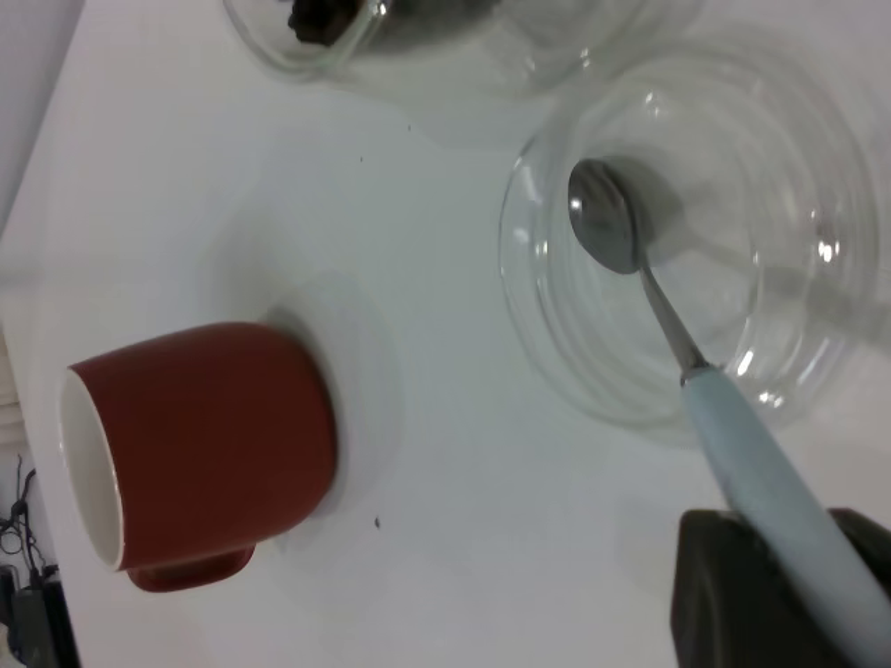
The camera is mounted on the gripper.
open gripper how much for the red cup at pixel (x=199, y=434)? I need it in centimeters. 11 centimeters.
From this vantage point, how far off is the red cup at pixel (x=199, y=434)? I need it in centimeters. 31 centimeters.
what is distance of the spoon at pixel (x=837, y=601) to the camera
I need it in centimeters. 11 centimeters.
